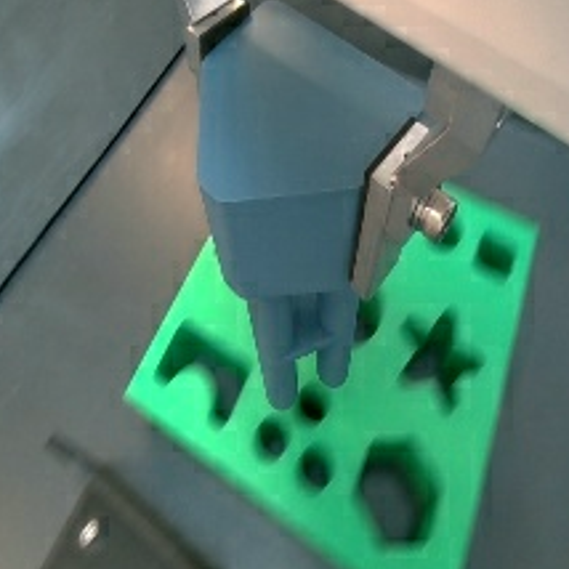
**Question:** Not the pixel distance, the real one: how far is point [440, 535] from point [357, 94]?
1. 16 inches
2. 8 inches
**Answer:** 2.

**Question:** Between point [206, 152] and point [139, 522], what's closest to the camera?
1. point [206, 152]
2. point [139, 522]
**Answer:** 1.

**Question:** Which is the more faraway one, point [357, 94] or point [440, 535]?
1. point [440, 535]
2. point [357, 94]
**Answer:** 1.

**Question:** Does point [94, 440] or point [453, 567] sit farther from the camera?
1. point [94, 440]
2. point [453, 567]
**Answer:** 1.

